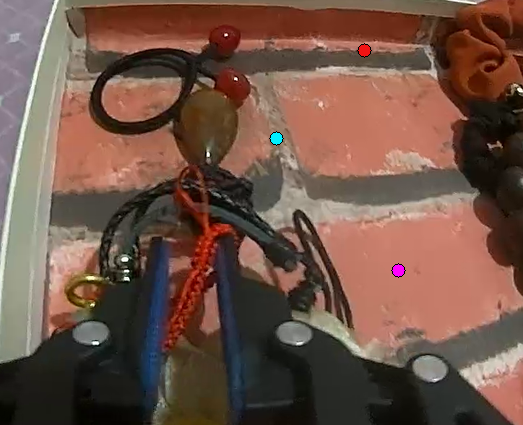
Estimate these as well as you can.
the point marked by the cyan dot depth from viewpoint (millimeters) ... 190
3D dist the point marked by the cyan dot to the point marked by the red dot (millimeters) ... 89
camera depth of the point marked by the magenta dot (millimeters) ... 168
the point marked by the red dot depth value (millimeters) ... 233
